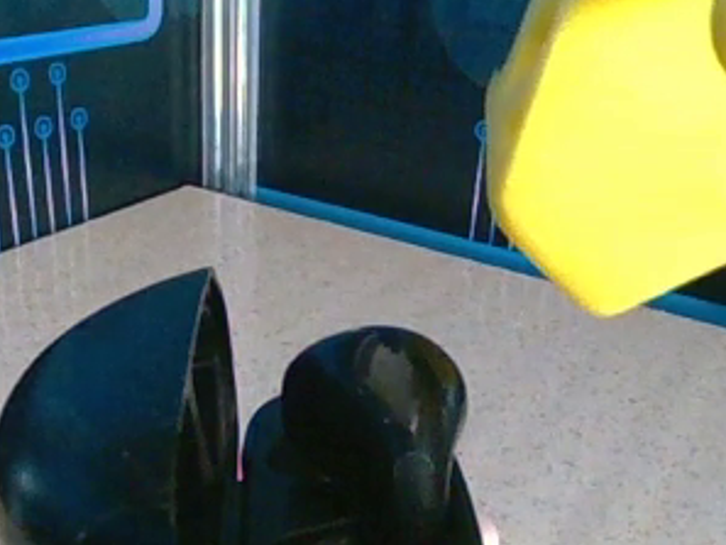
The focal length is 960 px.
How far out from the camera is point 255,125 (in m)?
0.906

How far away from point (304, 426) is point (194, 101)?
2.732 ft

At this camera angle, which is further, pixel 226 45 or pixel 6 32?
pixel 226 45

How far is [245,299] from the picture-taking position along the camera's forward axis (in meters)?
0.673

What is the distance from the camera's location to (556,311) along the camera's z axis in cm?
68.6

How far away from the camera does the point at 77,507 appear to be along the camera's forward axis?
60 mm

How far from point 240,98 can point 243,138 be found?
1.47 inches

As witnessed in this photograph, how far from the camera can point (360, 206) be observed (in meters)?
0.886

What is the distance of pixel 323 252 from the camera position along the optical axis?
766mm

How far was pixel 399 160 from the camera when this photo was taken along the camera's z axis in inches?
33.42

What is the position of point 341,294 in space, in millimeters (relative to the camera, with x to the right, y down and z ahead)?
(-16, 16, 692)

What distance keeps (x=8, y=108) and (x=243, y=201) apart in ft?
0.757

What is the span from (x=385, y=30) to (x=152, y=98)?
212 millimetres

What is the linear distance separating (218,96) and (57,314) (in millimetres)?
323

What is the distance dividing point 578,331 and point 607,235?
23.12 inches

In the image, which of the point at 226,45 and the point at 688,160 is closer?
the point at 688,160

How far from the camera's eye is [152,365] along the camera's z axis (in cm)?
7.1

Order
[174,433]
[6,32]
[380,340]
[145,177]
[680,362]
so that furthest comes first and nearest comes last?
[145,177] → [6,32] → [680,362] → [380,340] → [174,433]

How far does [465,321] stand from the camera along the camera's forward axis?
0.660 meters

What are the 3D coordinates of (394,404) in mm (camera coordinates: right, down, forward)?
(3, 11, 79)

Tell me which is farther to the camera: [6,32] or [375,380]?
[6,32]

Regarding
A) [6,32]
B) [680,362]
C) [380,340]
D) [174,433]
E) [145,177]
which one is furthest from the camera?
[145,177]

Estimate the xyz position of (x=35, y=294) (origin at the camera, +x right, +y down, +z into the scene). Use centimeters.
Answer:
(-22.8, 1.5, 66.2)
